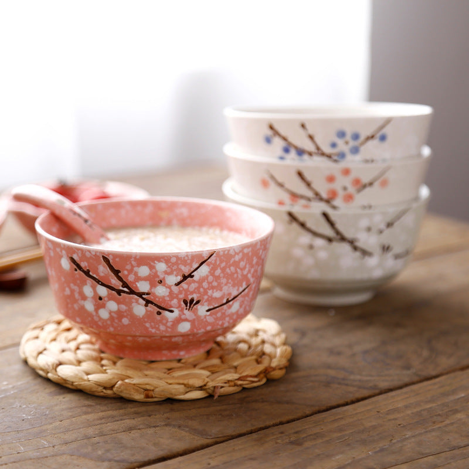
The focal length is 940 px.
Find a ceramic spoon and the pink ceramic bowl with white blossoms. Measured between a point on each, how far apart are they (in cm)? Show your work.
Ceramic spoon: pixel (61, 211), depth ≈ 59.7 cm
Pink ceramic bowl with white blossoms: pixel (157, 280), depth ≈ 53.2 cm
Offset in the image plane ≈ 7.8 cm
Depth offset = 59.7 - 53.2 = 6.5 cm
Distance = √(offset in the image plane² + depth offset²) = √(7.8² + 6.5²) = 10.2 cm
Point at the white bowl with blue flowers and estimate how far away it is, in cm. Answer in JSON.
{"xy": [331, 132], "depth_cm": 64.2}
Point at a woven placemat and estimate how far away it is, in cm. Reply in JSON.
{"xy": [158, 378], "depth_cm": 55.5}
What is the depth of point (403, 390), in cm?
55.9
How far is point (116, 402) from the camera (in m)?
0.543
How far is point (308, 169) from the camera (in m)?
0.648
